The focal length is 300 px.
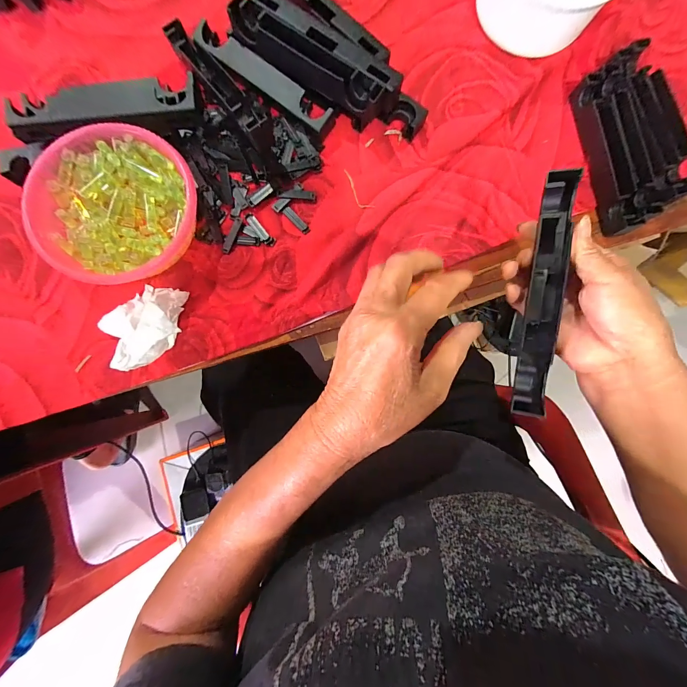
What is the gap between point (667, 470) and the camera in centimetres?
22.5

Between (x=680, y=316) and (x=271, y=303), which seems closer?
(x=271, y=303)

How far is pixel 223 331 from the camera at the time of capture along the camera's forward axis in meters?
0.351

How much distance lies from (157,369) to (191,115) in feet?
0.936

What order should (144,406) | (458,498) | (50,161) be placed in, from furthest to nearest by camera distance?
(144,406) → (50,161) → (458,498)

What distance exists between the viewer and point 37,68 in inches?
14.71

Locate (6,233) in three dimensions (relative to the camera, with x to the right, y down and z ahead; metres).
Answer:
(-0.394, -0.128, 0.353)

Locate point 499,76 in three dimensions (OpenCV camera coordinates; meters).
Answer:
(0.199, -0.343, 0.387)

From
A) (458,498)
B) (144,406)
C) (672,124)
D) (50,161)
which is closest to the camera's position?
(458,498)

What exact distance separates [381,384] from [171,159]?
1.108 feet

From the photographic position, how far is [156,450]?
2.587 ft

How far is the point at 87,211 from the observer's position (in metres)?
0.334

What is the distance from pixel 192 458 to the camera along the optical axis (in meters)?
0.674

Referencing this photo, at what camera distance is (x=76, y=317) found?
341 millimetres

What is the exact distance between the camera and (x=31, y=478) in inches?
17.65

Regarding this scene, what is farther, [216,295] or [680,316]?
[680,316]

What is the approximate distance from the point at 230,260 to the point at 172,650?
343mm

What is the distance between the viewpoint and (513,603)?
17.0cm

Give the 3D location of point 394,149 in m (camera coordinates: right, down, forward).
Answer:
(0.063, -0.243, 0.378)

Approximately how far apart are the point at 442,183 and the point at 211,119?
292mm

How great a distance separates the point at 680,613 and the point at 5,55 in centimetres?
79.6

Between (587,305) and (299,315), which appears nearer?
(587,305)

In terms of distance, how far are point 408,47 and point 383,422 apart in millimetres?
489
